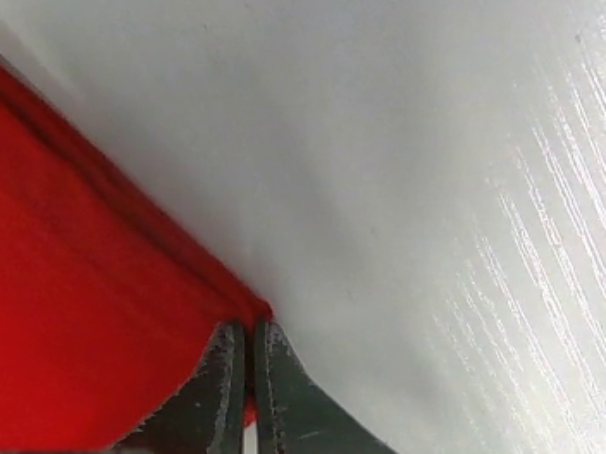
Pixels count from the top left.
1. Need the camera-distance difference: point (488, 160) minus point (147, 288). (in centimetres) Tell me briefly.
-3.2 cm.
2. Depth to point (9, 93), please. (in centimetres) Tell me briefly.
Around 14.6 cm.
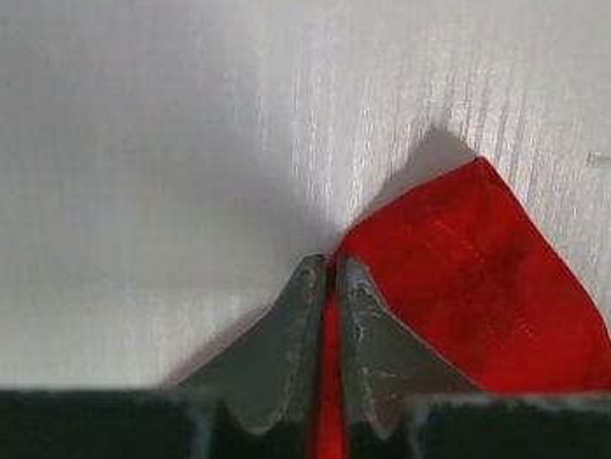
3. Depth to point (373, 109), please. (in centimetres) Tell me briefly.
Around 13.5 cm.
